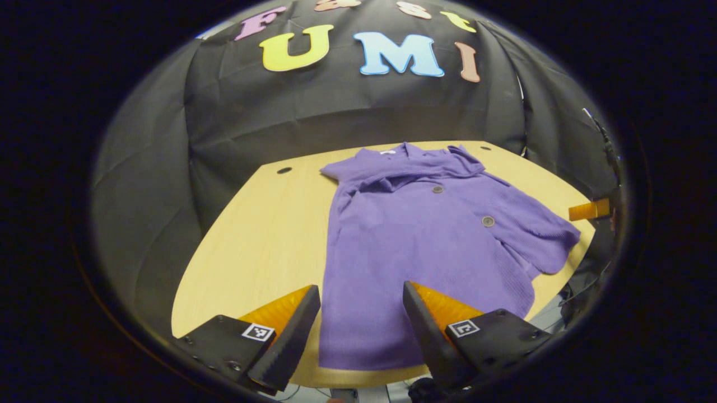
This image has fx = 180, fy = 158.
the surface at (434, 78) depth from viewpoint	57.5 centimeters
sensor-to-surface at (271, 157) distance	78.3 centimeters
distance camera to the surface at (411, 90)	62.5 centimeters
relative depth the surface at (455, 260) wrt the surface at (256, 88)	-33.5 centimeters
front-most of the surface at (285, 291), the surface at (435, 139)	the surface at (285, 291)
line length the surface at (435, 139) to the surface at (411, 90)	31.2 centimeters
